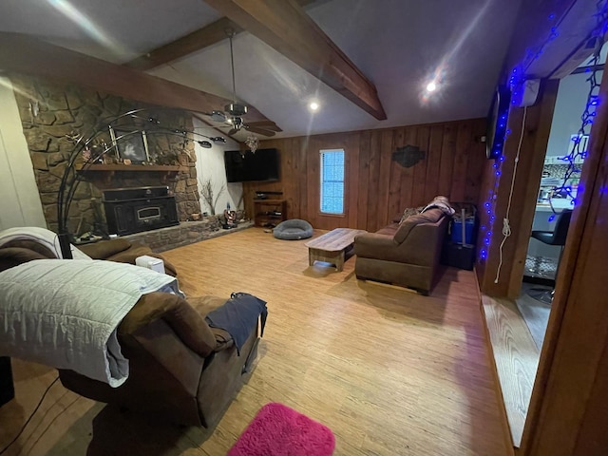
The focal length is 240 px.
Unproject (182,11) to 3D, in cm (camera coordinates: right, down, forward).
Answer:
(-126, -225, 253)

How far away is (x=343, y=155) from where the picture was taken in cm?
530

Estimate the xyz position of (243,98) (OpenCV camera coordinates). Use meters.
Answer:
(-1.16, -2.49, 4.68)

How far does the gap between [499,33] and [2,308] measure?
13.1ft

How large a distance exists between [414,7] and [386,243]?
227 cm

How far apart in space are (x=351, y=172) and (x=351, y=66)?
7.83ft

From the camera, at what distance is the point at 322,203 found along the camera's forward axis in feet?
18.9

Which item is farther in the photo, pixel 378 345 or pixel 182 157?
pixel 182 157

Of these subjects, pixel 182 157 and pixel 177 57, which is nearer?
pixel 177 57

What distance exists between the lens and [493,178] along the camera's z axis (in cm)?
265

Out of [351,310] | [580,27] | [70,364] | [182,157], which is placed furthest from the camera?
[182,157]

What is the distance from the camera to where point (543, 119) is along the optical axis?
197 centimetres

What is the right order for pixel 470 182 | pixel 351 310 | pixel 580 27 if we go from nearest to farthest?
1. pixel 580 27
2. pixel 351 310
3. pixel 470 182

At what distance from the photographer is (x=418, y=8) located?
7.36 feet

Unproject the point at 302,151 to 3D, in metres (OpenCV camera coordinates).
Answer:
(-0.03, -1.80, 5.72)

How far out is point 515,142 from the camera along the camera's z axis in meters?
2.12

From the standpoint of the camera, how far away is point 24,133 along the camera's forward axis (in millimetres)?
3318

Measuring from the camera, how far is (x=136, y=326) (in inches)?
29.6

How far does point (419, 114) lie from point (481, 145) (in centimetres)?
112

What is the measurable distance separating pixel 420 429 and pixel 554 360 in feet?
2.80

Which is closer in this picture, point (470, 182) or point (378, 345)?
point (378, 345)

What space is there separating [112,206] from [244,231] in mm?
2642

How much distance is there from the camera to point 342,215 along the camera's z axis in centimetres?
549
